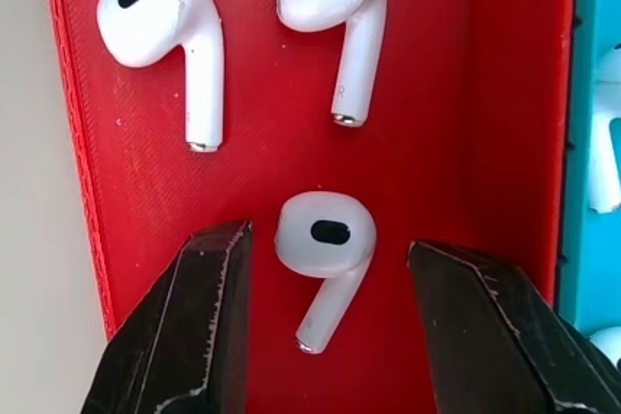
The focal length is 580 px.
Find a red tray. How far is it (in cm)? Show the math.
Location: (453, 161)
Opposite edges: (84, 196), (559, 196)
Apparent span = 559 − 84 = 475 px
Real span ≈ 7.7 cm
Depth = focal length × real span ÷ apparent span = 580 × 7.7 ÷ 475 = 9.4 cm
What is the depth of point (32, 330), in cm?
11.0
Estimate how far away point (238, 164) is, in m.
0.102
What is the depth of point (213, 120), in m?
0.095
